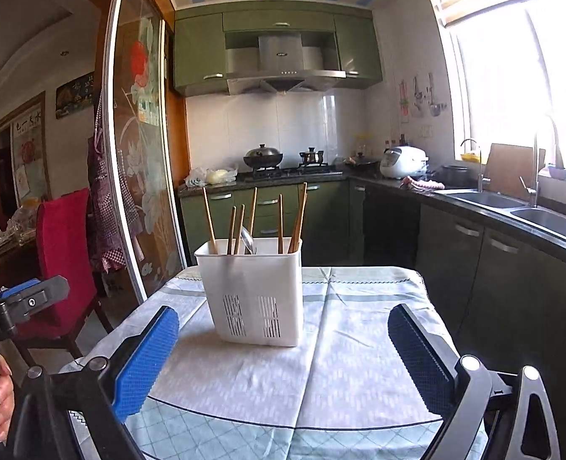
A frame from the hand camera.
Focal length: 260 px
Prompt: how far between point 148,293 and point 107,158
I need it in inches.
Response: 25.2

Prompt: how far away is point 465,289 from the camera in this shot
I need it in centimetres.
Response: 79.3

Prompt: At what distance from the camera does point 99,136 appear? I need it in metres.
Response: 1.017

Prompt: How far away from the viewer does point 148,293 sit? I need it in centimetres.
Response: 107.6

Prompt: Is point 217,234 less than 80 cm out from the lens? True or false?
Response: false

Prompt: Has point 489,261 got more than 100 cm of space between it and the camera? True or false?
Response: false

